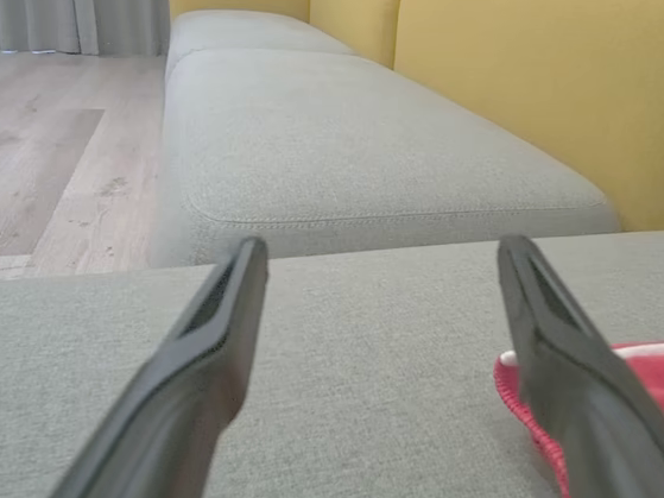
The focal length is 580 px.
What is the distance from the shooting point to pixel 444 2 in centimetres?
130.4

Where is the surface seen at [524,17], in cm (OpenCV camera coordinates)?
(34.2, -41.3, 98.3)

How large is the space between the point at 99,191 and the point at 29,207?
17.3 centimetres

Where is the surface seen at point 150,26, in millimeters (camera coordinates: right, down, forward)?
(-1055, -1298, 3380)

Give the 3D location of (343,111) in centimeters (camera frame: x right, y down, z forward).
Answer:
(1.9, -21.5, 89.0)

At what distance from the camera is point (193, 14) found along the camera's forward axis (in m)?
2.496

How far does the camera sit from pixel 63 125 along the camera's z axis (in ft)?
6.665

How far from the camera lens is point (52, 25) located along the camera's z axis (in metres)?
3.218

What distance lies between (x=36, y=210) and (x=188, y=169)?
2.798ft

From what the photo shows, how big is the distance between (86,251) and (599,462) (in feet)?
4.248

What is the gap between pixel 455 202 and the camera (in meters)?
0.653

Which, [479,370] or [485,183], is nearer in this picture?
[479,370]

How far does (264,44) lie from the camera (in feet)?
5.215

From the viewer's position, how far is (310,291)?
0.384 m

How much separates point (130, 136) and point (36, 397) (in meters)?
1.822

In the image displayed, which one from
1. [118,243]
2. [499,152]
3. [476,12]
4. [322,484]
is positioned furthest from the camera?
[118,243]

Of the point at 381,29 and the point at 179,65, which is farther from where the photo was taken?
the point at 381,29

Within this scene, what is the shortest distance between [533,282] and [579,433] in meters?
0.025

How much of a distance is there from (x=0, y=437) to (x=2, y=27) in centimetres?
358.8

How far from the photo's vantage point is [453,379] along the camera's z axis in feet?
0.980

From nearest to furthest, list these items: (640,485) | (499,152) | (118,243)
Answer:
(640,485) < (499,152) < (118,243)

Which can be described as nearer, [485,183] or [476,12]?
[485,183]

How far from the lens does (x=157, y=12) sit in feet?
10.992
